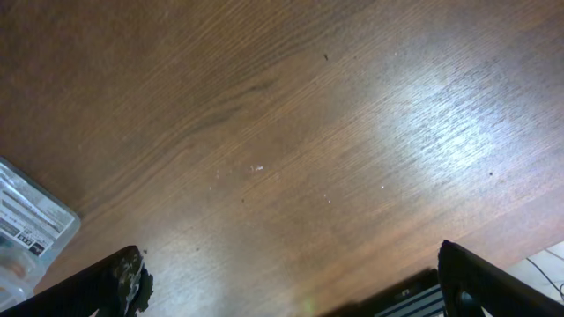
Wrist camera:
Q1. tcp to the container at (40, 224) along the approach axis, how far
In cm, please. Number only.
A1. 14.4

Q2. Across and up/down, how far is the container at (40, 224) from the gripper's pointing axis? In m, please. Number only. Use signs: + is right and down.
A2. [-0.227, 0.097]

